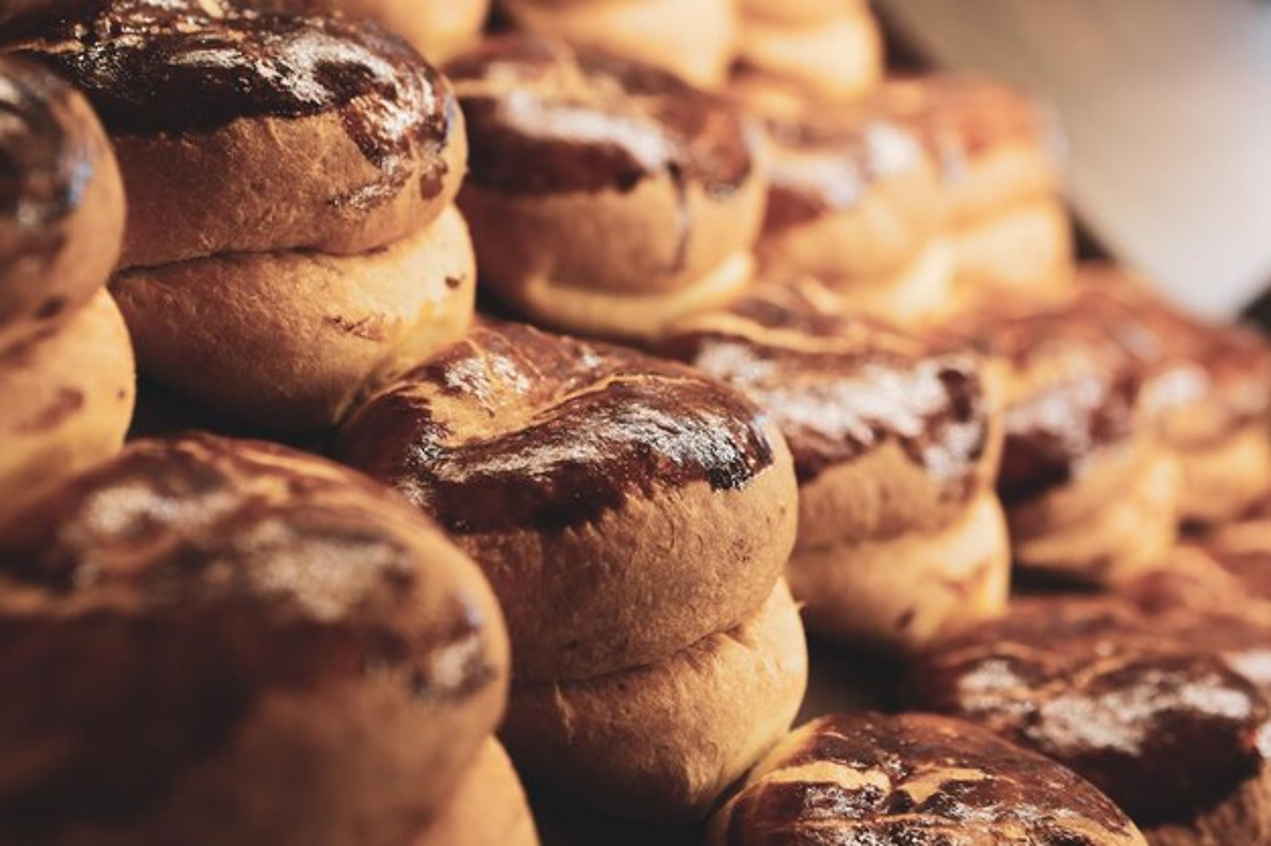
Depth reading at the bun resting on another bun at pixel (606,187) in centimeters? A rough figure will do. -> 51 cm.
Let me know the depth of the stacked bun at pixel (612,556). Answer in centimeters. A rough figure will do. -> 40 cm.
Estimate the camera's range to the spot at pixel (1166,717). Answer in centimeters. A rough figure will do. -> 49 cm.
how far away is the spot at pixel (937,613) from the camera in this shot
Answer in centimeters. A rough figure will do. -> 54 cm.
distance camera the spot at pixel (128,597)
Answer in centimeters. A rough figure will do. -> 33 cm.
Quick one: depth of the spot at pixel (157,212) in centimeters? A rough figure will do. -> 41 cm.
